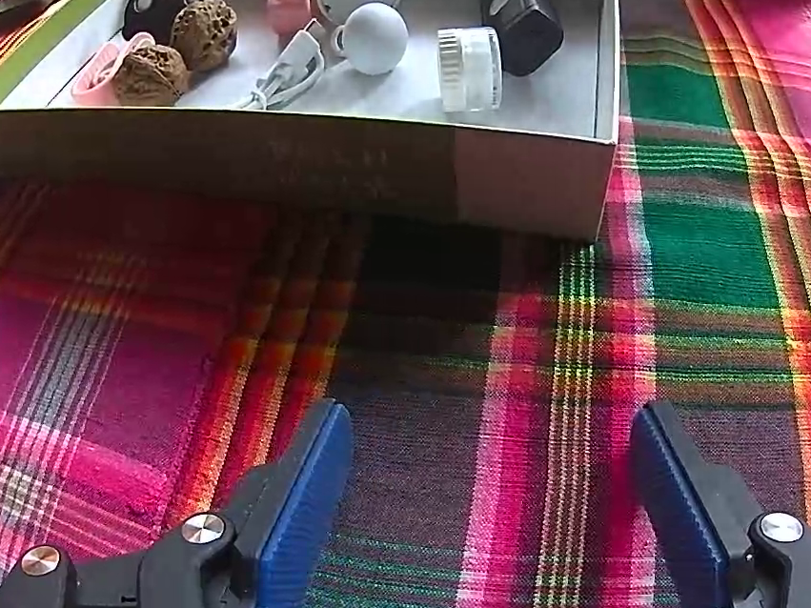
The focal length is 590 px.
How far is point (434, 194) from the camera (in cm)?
15.1
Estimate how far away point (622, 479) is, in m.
0.118
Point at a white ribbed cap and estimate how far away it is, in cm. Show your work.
Pixel: (466, 50)
Edge pixels: (439, 71), (500, 67)
Apparent size = √((500 − 439)² + (71 − 67)²) = 61 px
True size ≈ 1.9 cm
Distance from the camera = focal length × true size / apparent size = 590 × 1.9 / 61 = 18.4 cm
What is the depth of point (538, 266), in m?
0.152
